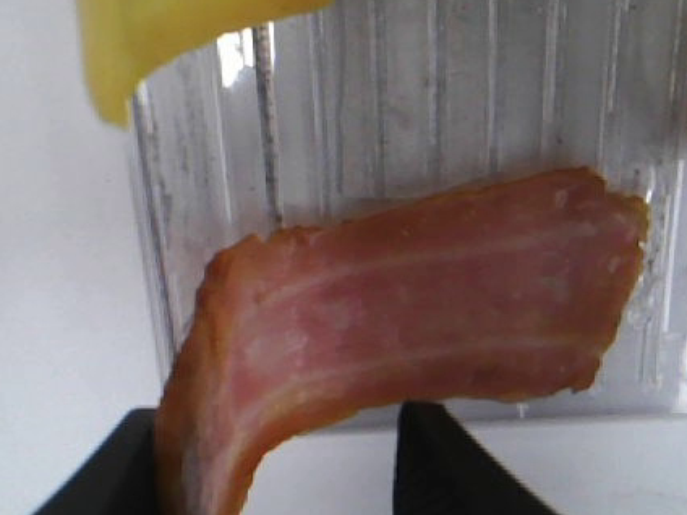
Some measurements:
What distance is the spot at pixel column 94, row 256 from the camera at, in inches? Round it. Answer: Around 6 in.
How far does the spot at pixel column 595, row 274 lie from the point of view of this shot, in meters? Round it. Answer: Roughly 0.16 m.
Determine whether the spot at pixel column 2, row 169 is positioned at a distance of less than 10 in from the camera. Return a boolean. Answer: True
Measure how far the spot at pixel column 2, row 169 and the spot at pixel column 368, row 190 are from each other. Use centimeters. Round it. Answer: Best guess: 7 cm.
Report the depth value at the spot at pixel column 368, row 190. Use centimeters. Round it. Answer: It's 16 cm away.
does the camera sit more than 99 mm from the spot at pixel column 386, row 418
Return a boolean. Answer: True
